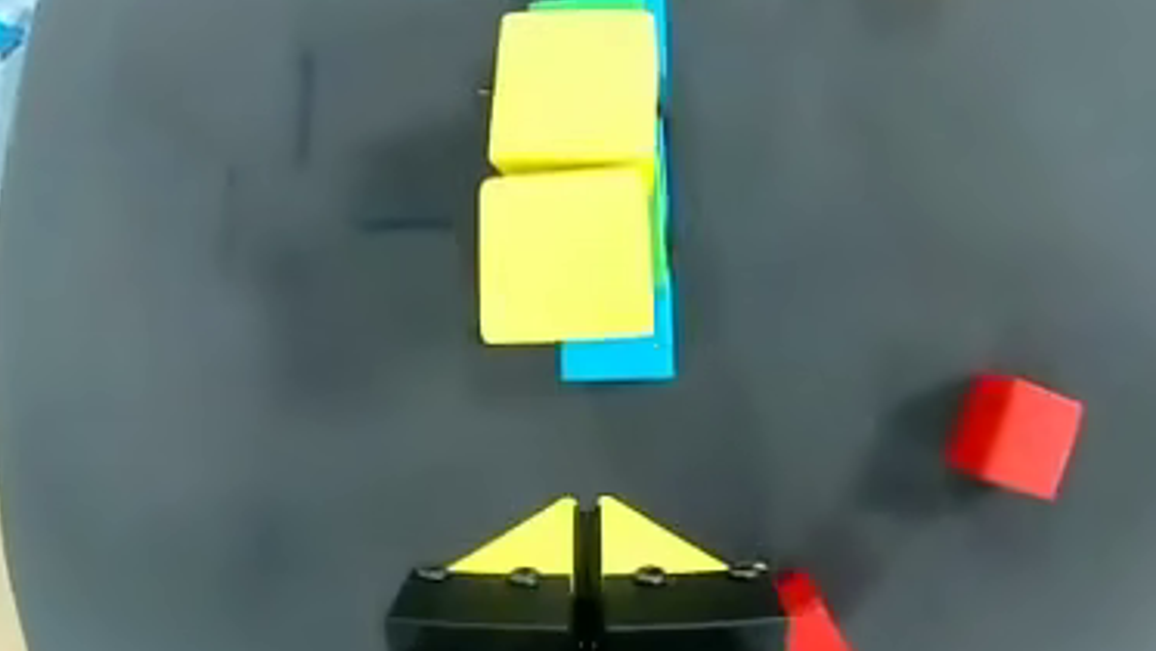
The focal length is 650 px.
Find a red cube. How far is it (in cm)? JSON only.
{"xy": [1011, 444], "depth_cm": 15.5}
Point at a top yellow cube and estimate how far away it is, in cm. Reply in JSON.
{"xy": [571, 72], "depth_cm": 12.0}
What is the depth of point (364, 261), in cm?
21.6
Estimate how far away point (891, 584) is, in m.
0.181
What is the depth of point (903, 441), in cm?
18.7
